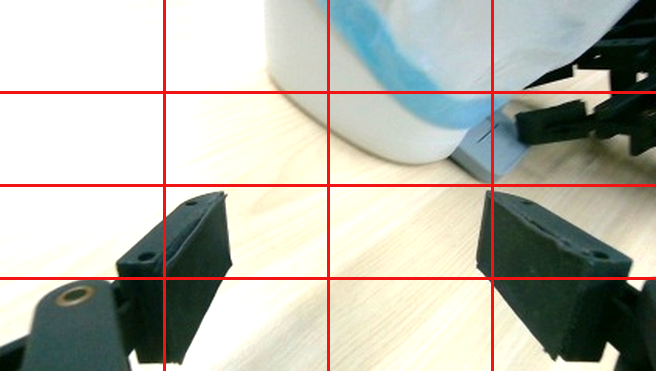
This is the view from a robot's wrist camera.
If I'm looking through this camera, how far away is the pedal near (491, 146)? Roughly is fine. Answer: In camera coordinates, the pedal near (491, 146) has a depth of 0.23 meters.
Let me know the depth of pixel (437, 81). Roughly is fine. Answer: The z-distance from the camera to pixel (437, 81) is 0.17 meters.
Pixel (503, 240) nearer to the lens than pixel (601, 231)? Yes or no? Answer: Yes
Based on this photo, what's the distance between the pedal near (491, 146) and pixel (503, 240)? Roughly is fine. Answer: The direct distance between the pedal near (491, 146) and pixel (503, 240) works out to 0.17 meters.
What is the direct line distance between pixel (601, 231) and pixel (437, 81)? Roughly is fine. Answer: A string stretched from pixel (601, 231) to pixel (437, 81) would measure 0.16 meters.
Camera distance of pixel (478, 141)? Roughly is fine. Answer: Measured from the camera, pixel (478, 141) is 0.23 meters away.
